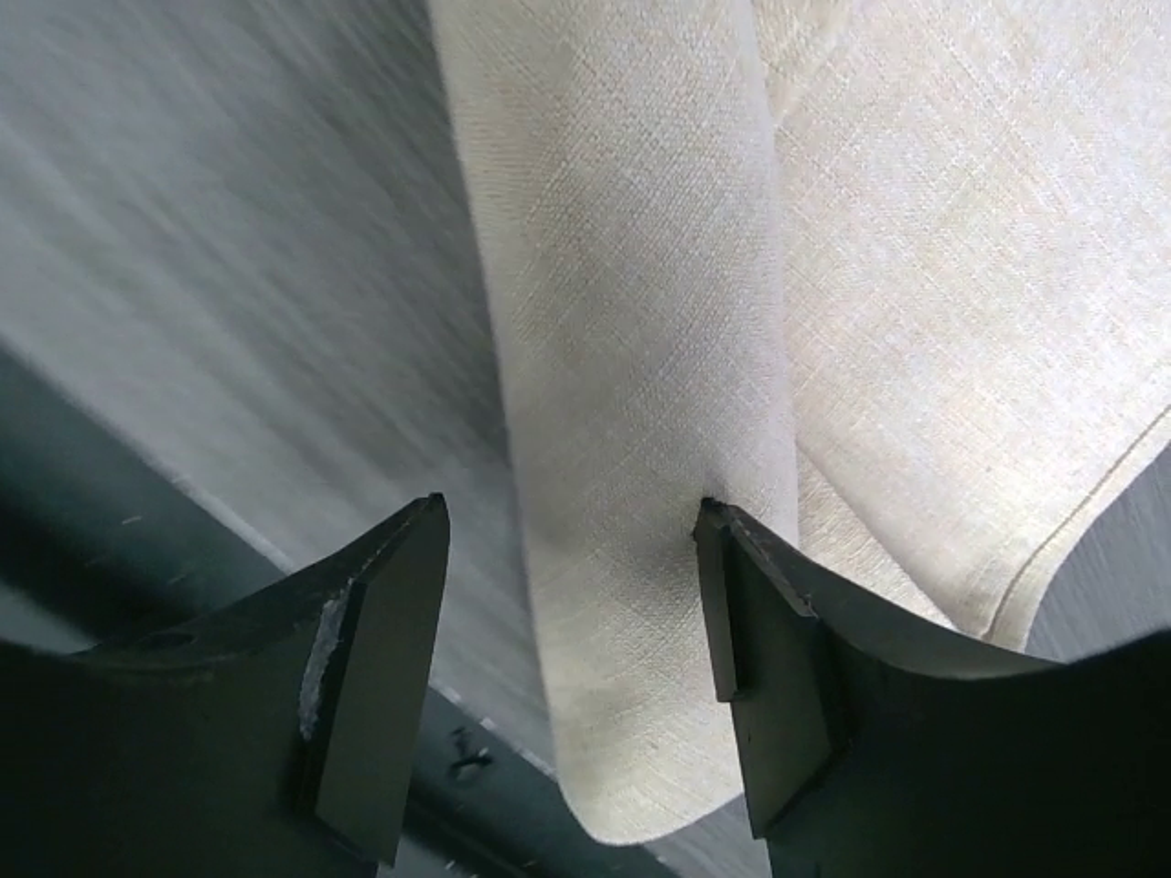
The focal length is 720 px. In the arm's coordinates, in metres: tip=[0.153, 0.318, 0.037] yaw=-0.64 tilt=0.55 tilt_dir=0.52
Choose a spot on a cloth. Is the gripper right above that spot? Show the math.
Cloth: pixel (827, 256)
Spot straight below the gripper: (572, 519)
Gap right in the image ≈ 0.065 m
Gap up in the image ≈ 0.051 m
Image right, in the arm's axes = (cos(yaw), sin(yaw)) = (cos(-0.64), sin(-0.64)) = (0.802, -0.597)
Image up, in the arm's axes = (-sin(yaw), cos(yaw)) = (0.597, 0.802)
Move = gap right × image right + gap up × image up = 0.065 × (0.802, -0.597) + 0.051 × (0.597, 0.802) = (0.083, 0.002) m
Target = tip + move = (0.153, 0.318) + (0.083, 0.002) = (0.236, 0.320) m
Length of the move = √(0.083² + 0.002²) = 0.083 m
Lined up (within 0.02 m)? 0.083 ≥ 0.02, so no
